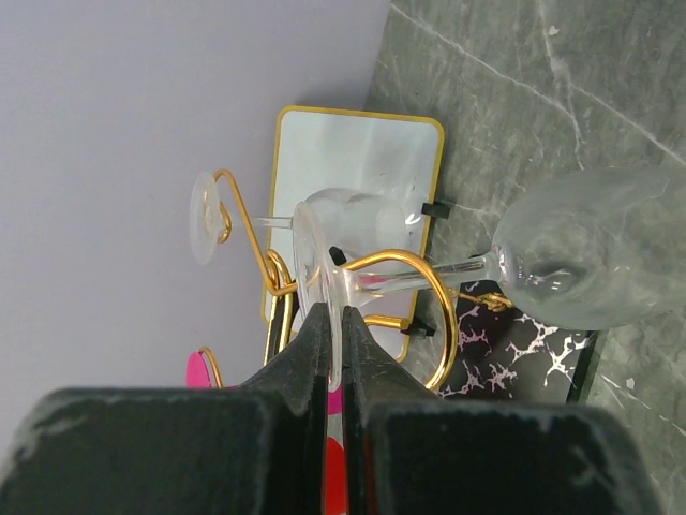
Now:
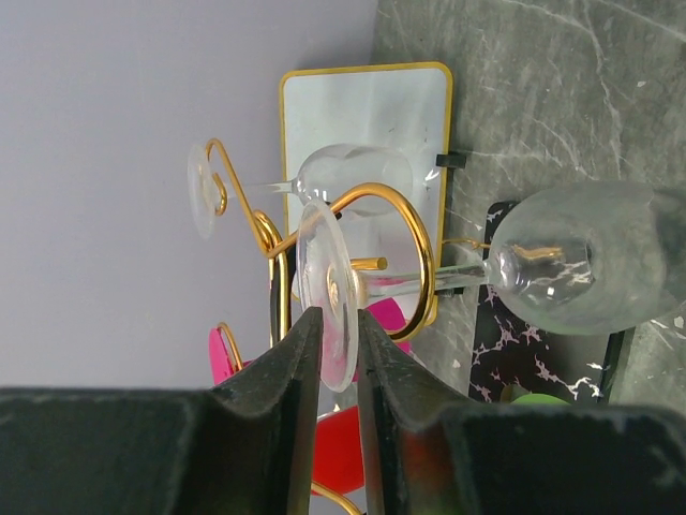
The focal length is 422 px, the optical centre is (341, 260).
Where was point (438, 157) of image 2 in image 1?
[424, 205]
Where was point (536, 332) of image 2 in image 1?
[501, 379]
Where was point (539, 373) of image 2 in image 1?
hidden
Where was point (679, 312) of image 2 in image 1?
[632, 372]
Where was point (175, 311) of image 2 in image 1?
[141, 326]
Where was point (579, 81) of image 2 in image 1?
[559, 156]
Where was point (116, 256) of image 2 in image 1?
[89, 264]
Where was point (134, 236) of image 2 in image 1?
[111, 246]
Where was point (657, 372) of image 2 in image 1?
hidden
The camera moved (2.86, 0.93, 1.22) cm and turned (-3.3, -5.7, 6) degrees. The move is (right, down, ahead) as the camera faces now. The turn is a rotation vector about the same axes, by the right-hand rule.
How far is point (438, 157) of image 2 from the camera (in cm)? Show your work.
Match in image 1: (424, 205)
Lens distortion: small
Corrected for the turn = (424, 205) rotated by (3.3, 5.7, -6) degrees = (462, 167)
Parallax in x = 462 - 438 = 24 px
Pixels from centre = 462 - 341 = 121 px
Depth = (focal length · move right - pixels from centre · move ahead) / parallax = (422 · 2.86 - 121 · 1.22) / 24 = (1206.92 - 147.62) / 24 = 1059.3 / 24 = 44.1 cm
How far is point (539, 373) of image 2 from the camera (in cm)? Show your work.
Match in image 1: hidden, so can't triangulate
Depth ≈ 39.9 cm
